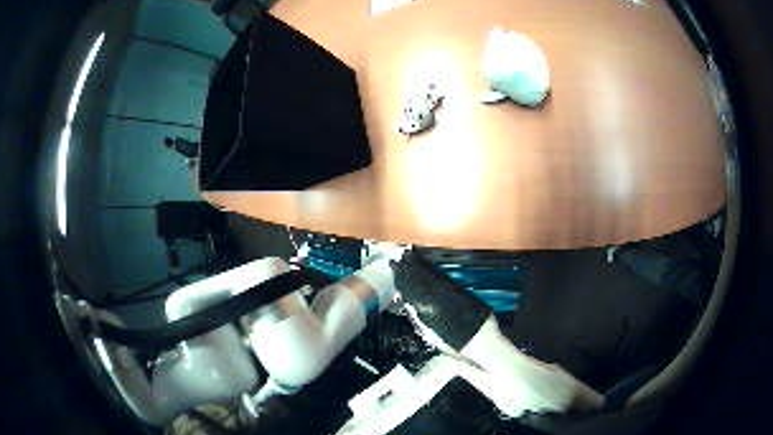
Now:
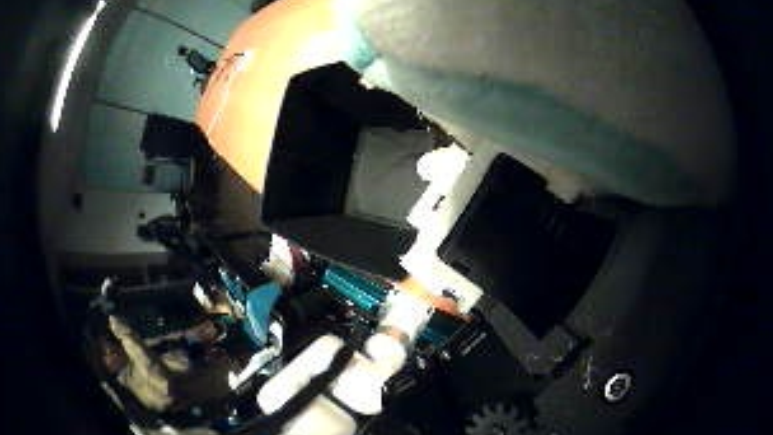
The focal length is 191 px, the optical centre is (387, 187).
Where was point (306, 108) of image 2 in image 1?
[226, 102]
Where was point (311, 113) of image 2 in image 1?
[232, 105]
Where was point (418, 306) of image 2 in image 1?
[392, 255]
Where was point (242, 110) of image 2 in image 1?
hidden
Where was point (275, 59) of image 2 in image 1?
hidden
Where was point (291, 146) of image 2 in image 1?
[218, 130]
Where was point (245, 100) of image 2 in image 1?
hidden
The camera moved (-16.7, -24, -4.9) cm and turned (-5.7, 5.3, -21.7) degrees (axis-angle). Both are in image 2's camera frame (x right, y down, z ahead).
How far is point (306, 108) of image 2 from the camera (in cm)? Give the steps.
Same point in image 1: (226, 102)
Lens distortion: too large to triangulate
Depth ≈ 36.2 cm
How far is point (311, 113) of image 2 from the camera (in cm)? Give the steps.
Same point in image 1: (232, 105)
Lens distortion: too large to triangulate
Depth ≈ 37.8 cm
